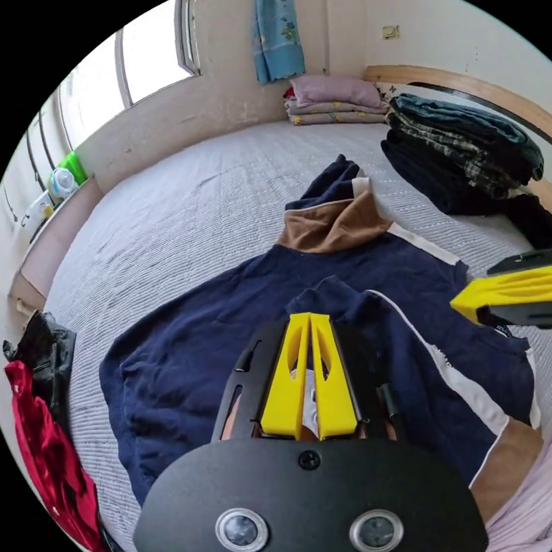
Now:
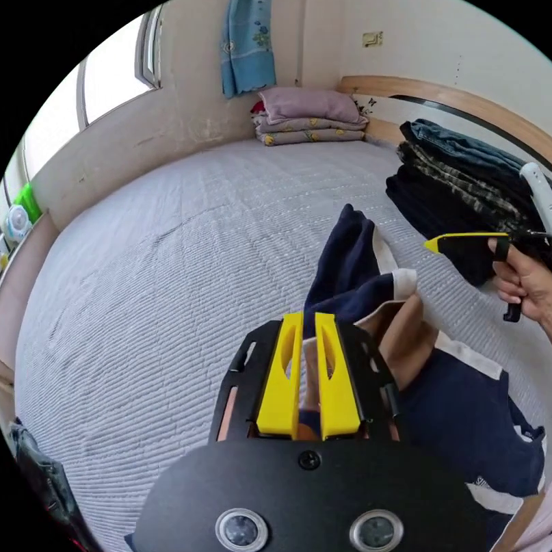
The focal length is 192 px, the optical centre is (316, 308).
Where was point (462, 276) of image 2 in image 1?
[437, 208]
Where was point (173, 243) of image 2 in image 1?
[213, 184]
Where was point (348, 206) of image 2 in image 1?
[341, 155]
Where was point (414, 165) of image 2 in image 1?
[399, 128]
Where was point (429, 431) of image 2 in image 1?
[370, 283]
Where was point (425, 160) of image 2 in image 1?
[407, 123]
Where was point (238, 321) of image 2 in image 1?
[248, 215]
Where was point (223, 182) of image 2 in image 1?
[255, 150]
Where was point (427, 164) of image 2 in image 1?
[409, 126]
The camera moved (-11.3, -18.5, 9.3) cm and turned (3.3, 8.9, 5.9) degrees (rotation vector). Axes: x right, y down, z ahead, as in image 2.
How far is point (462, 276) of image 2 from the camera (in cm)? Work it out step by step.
In image 1: (437, 208)
Lens distortion: too large to triangulate
Depth by eye: about 35.5 cm
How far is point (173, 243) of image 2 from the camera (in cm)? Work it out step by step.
In image 1: (213, 184)
Lens distortion: too large to triangulate
Depth by eye: about 37.2 cm
